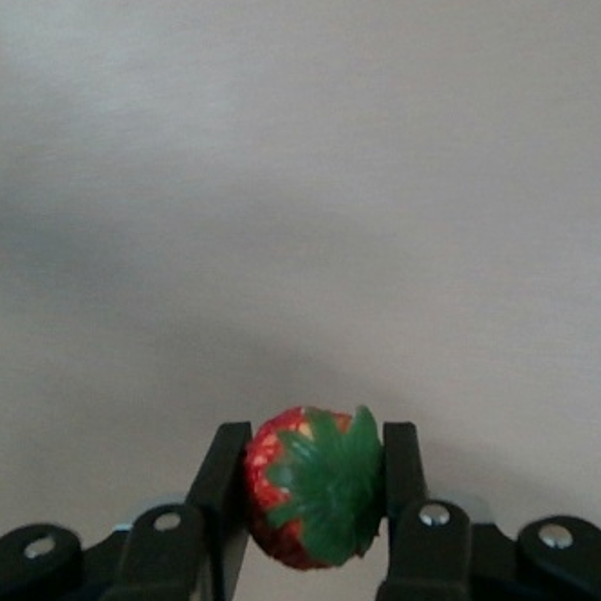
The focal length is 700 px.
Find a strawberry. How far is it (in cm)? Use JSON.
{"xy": [313, 461], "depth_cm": 13.5}
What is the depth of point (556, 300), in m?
0.21
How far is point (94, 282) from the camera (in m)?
0.23
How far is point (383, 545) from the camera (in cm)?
20.3
